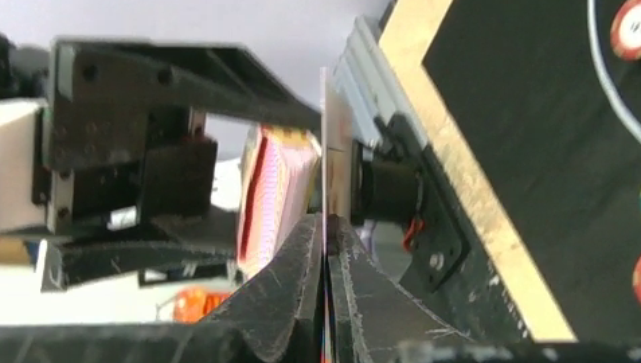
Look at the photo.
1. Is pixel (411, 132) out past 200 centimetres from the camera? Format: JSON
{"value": false}
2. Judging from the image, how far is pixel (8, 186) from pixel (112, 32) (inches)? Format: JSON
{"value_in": 20.5}
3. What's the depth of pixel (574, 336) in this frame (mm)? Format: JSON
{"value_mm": 405}
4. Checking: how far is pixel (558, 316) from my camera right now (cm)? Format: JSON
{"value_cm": 42.0}
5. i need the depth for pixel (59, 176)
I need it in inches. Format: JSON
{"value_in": 10.9}
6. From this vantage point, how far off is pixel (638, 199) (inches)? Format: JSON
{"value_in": 14.4}
